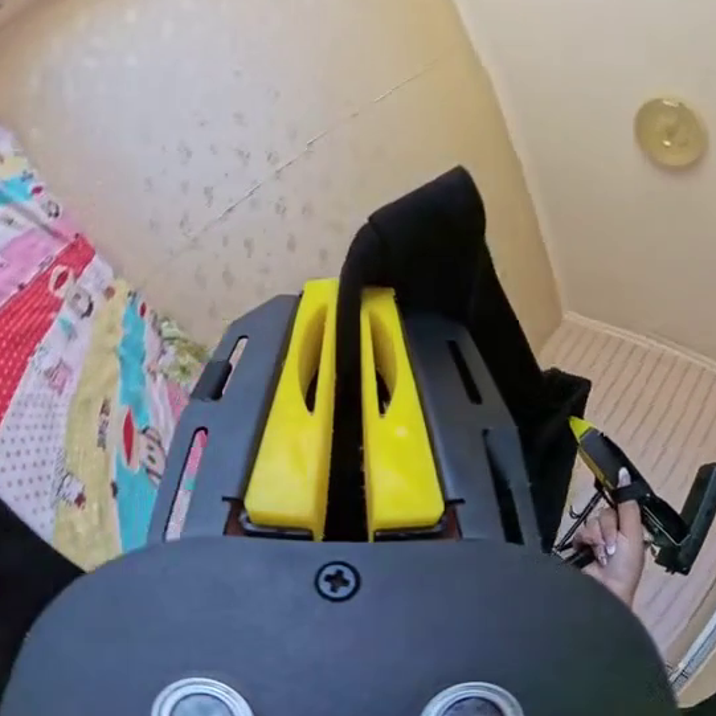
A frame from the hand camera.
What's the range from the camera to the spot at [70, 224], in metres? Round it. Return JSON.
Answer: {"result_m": 1.2}
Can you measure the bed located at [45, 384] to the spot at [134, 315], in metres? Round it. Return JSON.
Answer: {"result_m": 0.9}
